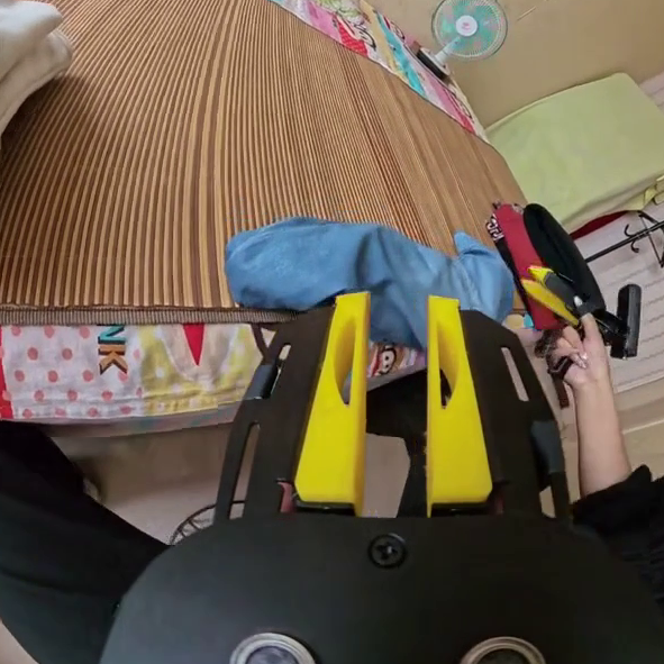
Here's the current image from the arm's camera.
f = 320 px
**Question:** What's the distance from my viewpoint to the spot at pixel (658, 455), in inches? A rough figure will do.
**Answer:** Roughly 37 in

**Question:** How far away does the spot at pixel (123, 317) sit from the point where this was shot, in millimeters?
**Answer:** Roughly 269 mm

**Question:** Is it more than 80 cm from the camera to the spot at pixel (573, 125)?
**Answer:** Yes

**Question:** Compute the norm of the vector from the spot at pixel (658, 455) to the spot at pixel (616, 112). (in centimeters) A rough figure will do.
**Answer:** Roughly 242 cm

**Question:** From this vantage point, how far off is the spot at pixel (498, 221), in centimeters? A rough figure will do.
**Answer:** Roughly 89 cm

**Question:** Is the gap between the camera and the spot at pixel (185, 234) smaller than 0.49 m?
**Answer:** Yes

